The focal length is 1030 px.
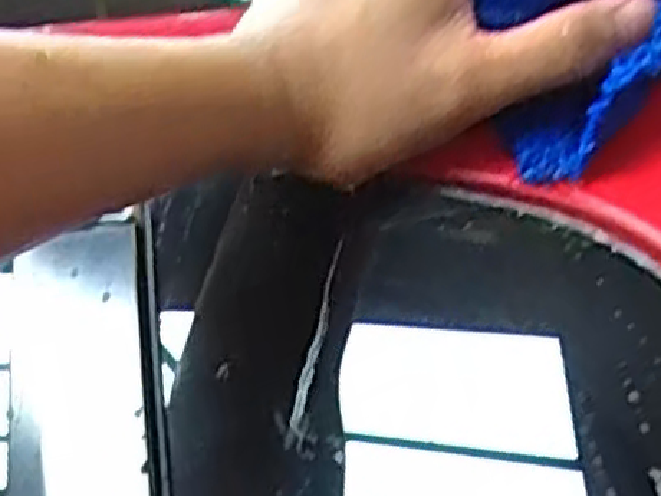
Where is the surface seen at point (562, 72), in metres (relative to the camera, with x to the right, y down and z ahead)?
(0.071, -0.053, 0.334)

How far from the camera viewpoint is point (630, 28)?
33.4 cm

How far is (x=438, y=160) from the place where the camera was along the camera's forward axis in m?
0.350

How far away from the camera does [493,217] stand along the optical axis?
0.344 metres

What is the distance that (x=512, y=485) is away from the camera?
1.062 meters

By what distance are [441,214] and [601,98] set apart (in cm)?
6.0

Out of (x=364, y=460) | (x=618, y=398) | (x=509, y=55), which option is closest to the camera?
(x=618, y=398)

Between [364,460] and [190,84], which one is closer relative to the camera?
[190,84]

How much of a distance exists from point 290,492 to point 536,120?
14.2 cm

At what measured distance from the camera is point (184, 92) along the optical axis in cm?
31.0

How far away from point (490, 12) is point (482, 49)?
0.018 metres

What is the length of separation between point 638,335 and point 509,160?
0.241 ft

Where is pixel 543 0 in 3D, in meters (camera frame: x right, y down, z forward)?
(0.067, -0.077, 0.345)

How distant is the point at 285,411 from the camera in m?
0.337

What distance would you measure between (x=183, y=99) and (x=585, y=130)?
0.123 metres

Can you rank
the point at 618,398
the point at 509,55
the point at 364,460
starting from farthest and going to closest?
the point at 364,460
the point at 509,55
the point at 618,398

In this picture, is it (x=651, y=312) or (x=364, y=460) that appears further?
(x=364, y=460)

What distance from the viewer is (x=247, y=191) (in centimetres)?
39.2

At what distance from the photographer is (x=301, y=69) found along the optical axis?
1.101ft

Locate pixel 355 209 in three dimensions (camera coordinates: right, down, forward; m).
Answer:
(0.008, -0.013, 0.360)

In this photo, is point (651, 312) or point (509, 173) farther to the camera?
point (509, 173)

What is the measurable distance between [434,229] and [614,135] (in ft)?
0.199

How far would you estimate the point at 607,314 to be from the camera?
312mm
